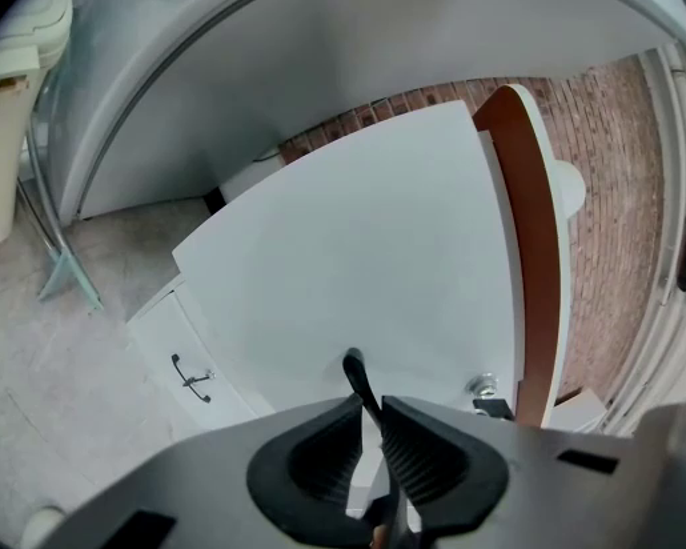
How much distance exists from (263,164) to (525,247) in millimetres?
785

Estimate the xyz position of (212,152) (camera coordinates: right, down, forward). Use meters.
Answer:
(-0.349, -0.325, 0.461)

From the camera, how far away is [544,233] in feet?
0.412

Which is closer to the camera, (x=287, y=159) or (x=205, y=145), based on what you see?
(x=205, y=145)

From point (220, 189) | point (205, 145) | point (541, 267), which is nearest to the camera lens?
point (541, 267)

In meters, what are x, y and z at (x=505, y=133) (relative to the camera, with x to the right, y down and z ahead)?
(0.139, -0.132, 0.129)

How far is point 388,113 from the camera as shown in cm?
59.2

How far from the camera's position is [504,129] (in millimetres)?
128

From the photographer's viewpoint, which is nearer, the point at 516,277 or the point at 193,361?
the point at 516,277

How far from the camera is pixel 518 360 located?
19.8 centimetres

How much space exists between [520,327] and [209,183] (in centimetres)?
90.7

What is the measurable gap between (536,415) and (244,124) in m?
0.794

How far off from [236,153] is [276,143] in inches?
5.42

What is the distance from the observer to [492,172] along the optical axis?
0.161 meters

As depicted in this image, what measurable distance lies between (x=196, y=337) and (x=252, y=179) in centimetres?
60.8

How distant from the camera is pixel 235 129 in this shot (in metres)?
0.416

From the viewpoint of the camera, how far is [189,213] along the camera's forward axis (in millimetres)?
642

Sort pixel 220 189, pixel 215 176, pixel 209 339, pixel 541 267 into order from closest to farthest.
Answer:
1. pixel 541 267
2. pixel 209 339
3. pixel 215 176
4. pixel 220 189

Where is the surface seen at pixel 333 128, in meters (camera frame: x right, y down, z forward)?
(-0.044, -0.507, 0.634)

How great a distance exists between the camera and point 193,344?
0.937 feet

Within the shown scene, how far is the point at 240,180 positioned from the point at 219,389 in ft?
2.249

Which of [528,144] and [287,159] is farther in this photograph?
[287,159]

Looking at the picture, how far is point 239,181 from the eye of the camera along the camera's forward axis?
69.2 cm
